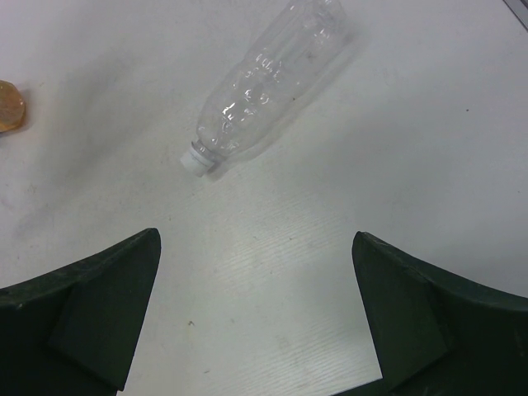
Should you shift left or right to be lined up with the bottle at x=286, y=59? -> Right
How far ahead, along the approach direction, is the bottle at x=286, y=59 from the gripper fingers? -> Roughly 229 millimeters
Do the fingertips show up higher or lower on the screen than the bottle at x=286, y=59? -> Lower
